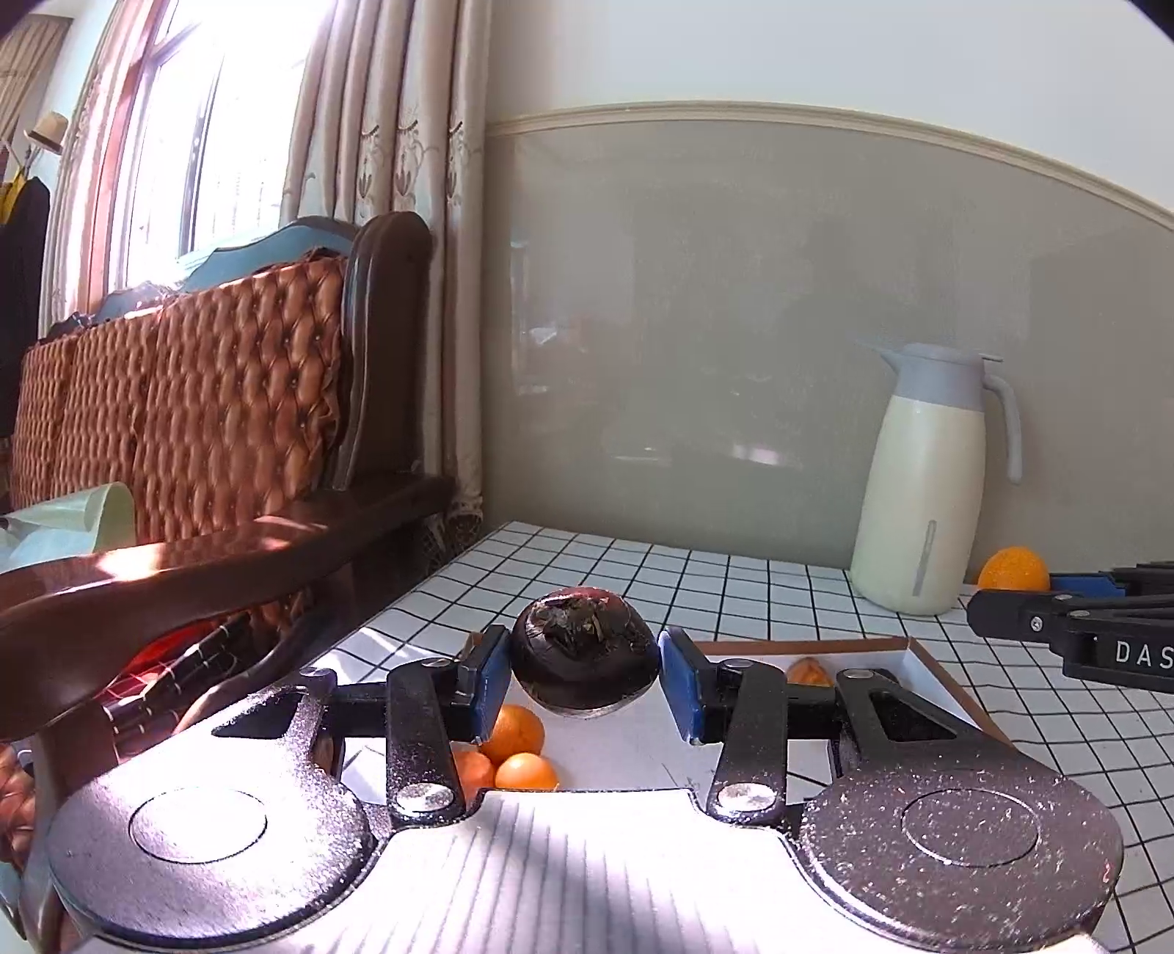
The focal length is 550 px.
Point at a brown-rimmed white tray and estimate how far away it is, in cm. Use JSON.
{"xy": [947, 679], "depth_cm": 30.6}
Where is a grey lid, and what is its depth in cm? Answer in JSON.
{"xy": [939, 377], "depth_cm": 43.6}
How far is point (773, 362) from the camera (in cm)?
60.3
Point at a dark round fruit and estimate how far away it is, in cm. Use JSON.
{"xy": [584, 650], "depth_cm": 13.7}
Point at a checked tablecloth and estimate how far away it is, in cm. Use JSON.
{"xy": [661, 573], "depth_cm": 58.3}
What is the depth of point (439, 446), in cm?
70.1
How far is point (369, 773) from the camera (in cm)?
27.3
